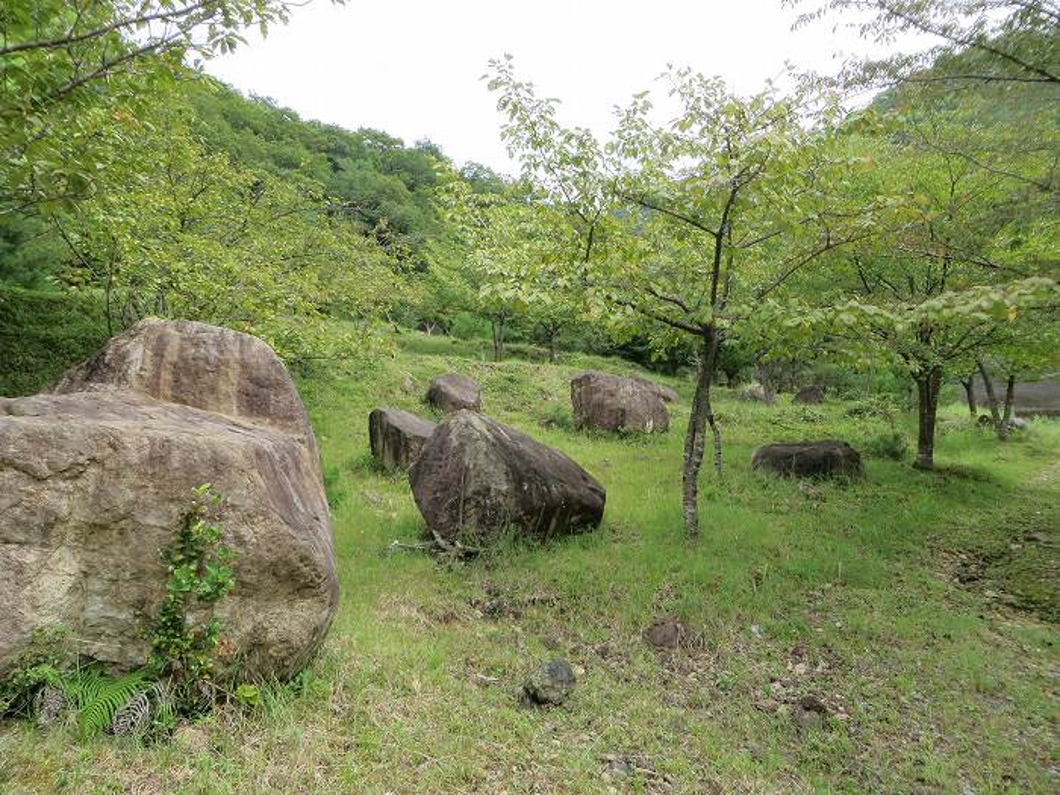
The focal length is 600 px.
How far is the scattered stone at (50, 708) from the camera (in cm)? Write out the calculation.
Edges: (47, 684), (47, 726)
Actual span ~ 24.1 cm
Span in pixels = 726 - 684 = 42 px
Depth = focal length * actual span / span in pixels = 600 * 24.1 / 42 = 344.3 cm
